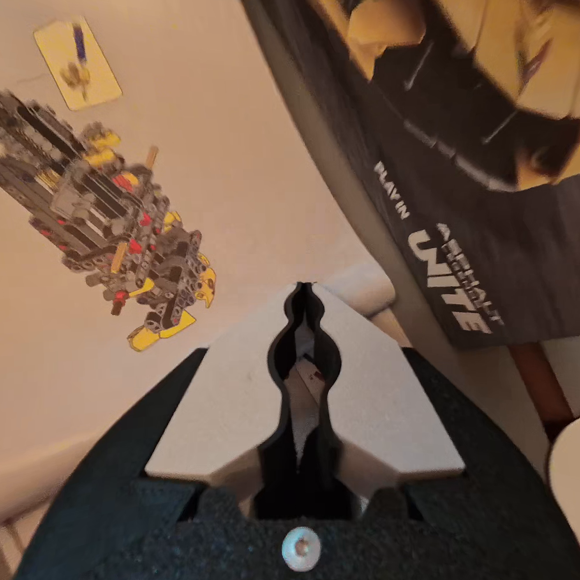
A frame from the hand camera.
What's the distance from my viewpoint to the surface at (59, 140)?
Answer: From the lens, the surface at (59, 140) is about 7 in away.
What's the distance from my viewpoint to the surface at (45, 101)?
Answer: From the lens, the surface at (45, 101) is about 7 in away.
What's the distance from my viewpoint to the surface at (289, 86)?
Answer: From the lens, the surface at (289, 86) is about 7 in away.
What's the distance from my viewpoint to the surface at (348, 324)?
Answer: From the lens, the surface at (348, 324) is about 4 in away.
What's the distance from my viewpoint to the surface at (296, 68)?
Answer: From the lens, the surface at (296, 68) is about 7 in away.
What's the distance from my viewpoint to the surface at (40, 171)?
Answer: From the lens, the surface at (40, 171) is about 6 in away.
